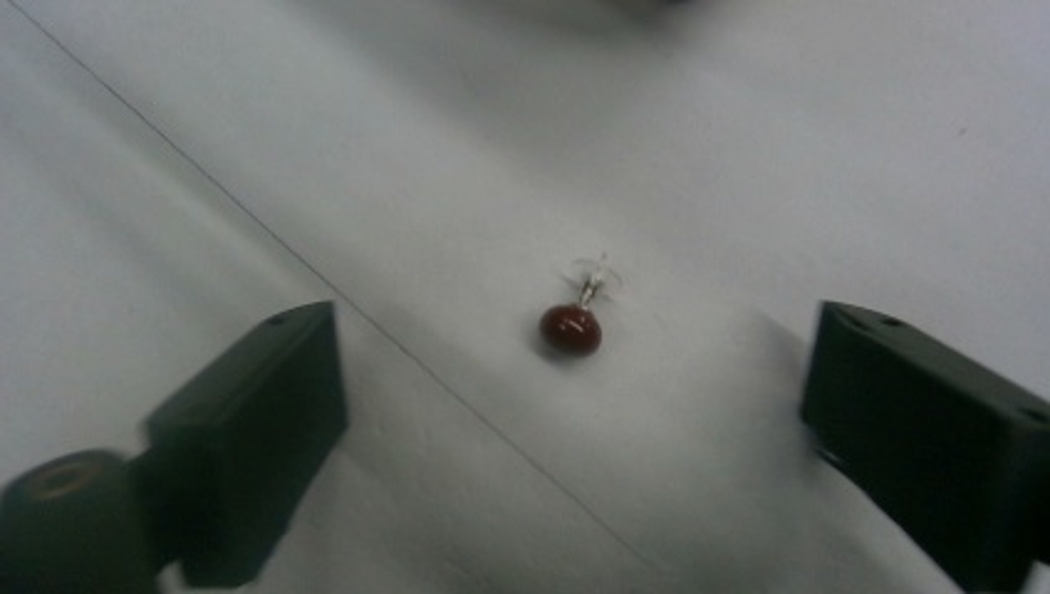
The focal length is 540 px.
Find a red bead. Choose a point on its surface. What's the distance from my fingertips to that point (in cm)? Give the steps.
Where the fingertips would meet: pixel (566, 327), depth ≈ 11.2 cm
Red bead: pixel (570, 330), depth ≈ 9.5 cm
Ahead = object depth - fingertip depth = 9.5 - 11.2 = -1.7 cm
Right of the fingertips ≈ -0.1 cm
Down from the fingertips ≈ -0.1 cm
Distance = √(ahead² + right² + down²) = √((-1.7)² + (-0.1)² + (-0.1)²) = 1.7 cm
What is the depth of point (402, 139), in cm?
11.6
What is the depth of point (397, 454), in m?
0.097
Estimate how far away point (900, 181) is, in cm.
11.3
